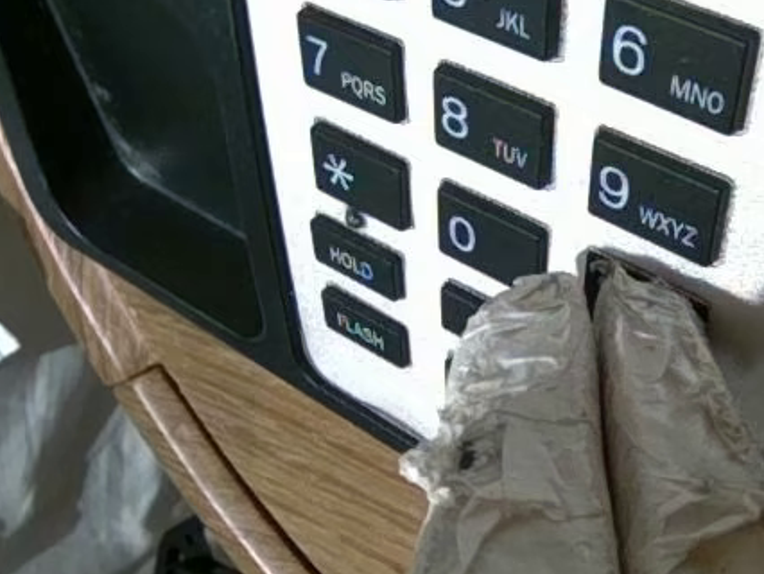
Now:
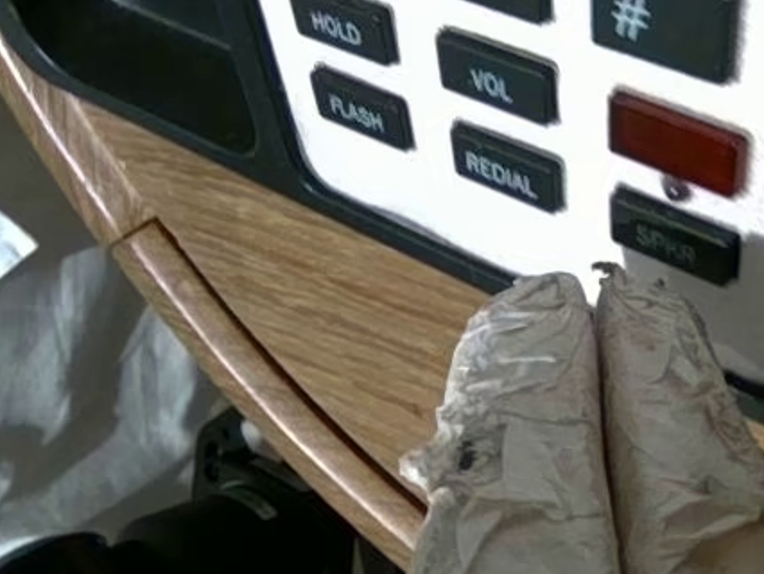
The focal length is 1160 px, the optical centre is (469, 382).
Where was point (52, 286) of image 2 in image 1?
[28, 382]
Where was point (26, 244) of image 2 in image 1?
[7, 344]
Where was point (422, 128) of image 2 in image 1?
[436, 354]
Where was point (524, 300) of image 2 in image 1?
on the gripper
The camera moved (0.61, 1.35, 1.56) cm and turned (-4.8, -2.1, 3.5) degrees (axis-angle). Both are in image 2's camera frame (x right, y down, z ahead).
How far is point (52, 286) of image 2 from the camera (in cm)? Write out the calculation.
Match in image 1: (28, 382)
Lens distortion: small
With the camera's turn undone = (28, 382) rotated by (4.8, 2.1, -3.5) degrees = (73, 311)
Disparity in y = 311 − 286 = 25 px
Pixels from centre = 311 − 382 = -71 px
Depth = (focal length × move down − pixels from centre × move ahead) / disparity = (1160 × 1.35 − (-71) × 1.56) / 25 = (1566 − (-110.76)) / 25 = 1676.76 / 25 = 67.1 cm
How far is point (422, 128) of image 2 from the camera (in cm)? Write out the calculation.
Match in image 1: (436, 354)
Lens distortion: small
With the camera's turn undone = (436, 354) rotated by (4.8, 2.1, -3.5) degrees = (474, 257)
Disparity in y = 257 − 128 = 129 px
Pixels from centre = 257 − 382 = -125 px
Depth = (focal length × move down − pixels from centre × move ahead) / disparity = (1160 × 1.35 − (-125) × 1.56) / 129 = (1566 − (-195)) / 129 = 1761 / 129 = 13.7 cm
